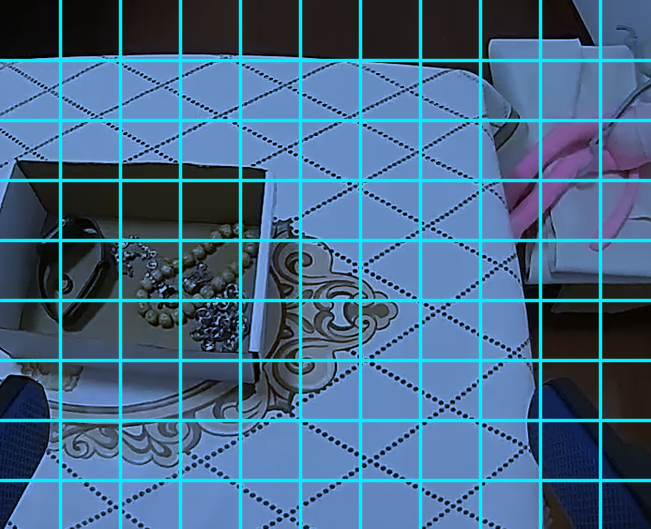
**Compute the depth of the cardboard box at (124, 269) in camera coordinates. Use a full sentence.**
The z-distance from the camera to the cardboard box at (124, 269) is 386 mm.

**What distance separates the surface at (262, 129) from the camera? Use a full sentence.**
From where the picture was taken, the surface at (262, 129) is about 450 mm away.

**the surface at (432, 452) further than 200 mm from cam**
yes

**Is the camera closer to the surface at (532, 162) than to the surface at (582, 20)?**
yes

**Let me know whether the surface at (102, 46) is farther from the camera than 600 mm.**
yes

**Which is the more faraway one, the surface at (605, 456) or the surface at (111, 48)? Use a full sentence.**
Checking the surface at (605, 456) against the surface at (111, 48), the farther from the camera turns out to be the surface at (111, 48).

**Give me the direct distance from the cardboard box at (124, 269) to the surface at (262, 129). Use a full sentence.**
The actual distance between the cardboard box at (124, 269) and the surface at (262, 129) is close to 157 mm.

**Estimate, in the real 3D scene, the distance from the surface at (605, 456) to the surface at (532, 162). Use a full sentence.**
The 3D distance between the surface at (605, 456) and the surface at (532, 162) comes to 719 mm.

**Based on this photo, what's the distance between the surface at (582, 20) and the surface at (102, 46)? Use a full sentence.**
A straight line from the surface at (582, 20) to the surface at (102, 46) would be 1014 mm long.

